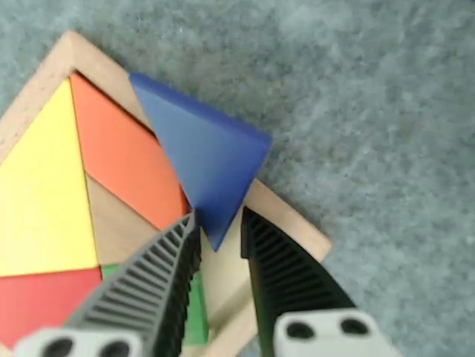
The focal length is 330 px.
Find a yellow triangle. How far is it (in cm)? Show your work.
Position in the image: (41, 193)
Edge pixels: (34, 121), (49, 272)
Apparent size = √((49 - 34)² + (272 - 121)²) = 152 px
True size ≈ 5.8 cm
Depth = focal length · true size / apparent size = 330 · 5.8 / 152 = 12.6 cm
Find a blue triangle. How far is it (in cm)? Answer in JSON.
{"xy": [204, 152], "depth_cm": 11.0}
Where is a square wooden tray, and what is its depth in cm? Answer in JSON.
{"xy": [293, 219], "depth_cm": 12.0}
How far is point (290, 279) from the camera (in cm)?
9.3
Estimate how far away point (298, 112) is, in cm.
12.2
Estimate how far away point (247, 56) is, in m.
0.12
